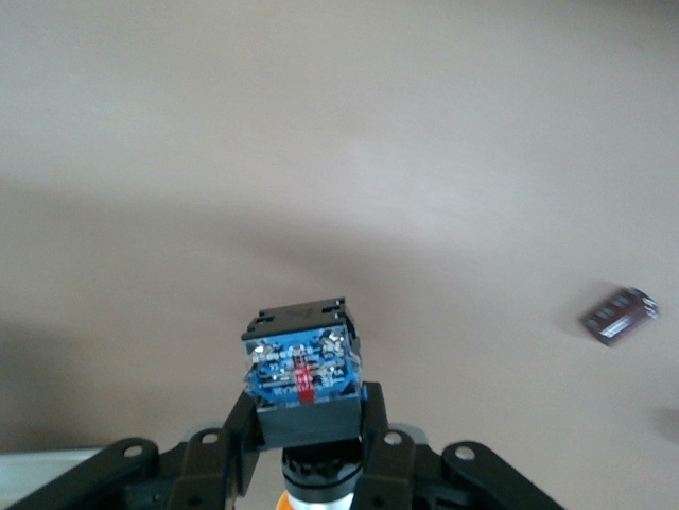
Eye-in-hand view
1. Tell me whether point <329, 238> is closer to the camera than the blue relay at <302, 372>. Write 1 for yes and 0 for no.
0
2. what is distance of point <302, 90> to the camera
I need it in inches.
15.1 inches
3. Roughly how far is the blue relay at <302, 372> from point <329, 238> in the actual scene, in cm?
27.3 centimetres
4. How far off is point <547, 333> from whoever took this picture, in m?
0.386 metres
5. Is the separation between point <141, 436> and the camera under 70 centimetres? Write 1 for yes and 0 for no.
1
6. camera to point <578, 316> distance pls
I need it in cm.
38.2 centimetres
